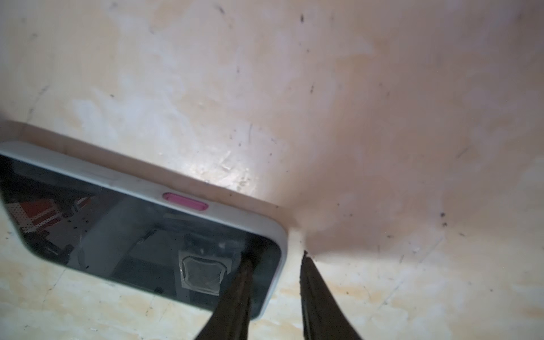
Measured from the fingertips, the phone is 0.09 metres away.
